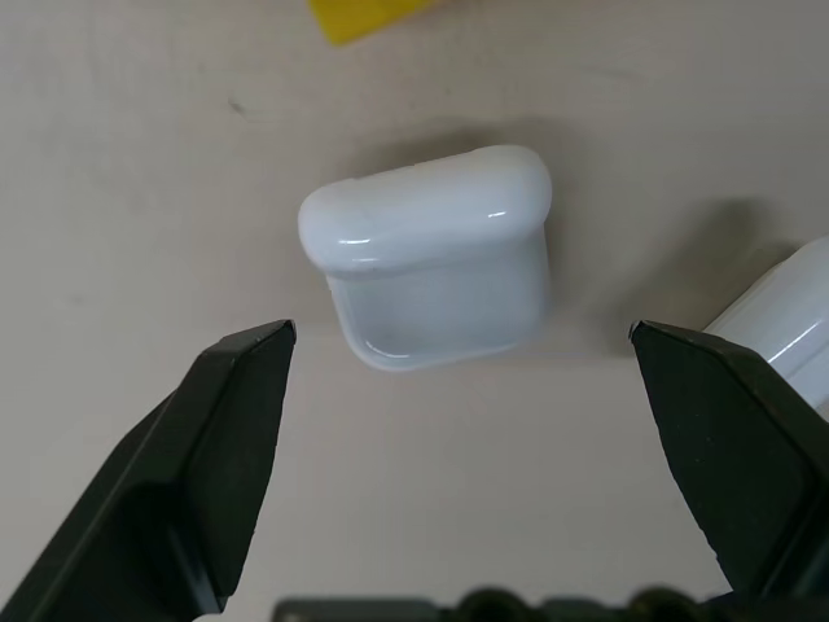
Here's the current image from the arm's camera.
will need to grip the white case, how wide is it
I need it in cm. Leave out the unit.
4.4
i need the depth for the white case
I need it in cm. Leave out the unit.
9.7
